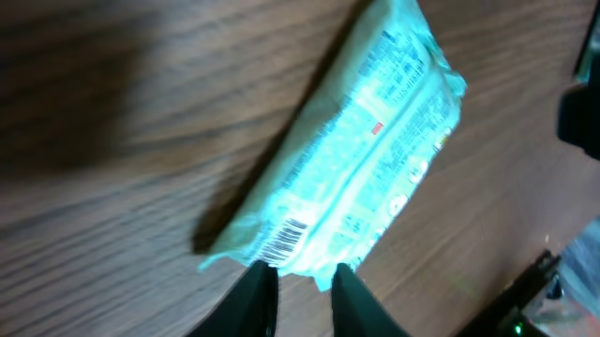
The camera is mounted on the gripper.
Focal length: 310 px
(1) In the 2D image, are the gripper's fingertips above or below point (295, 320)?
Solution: above
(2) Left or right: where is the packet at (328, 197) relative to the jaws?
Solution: right
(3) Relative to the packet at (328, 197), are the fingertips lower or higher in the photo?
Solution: lower
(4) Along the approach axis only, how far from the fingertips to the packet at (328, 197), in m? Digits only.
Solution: 0.035
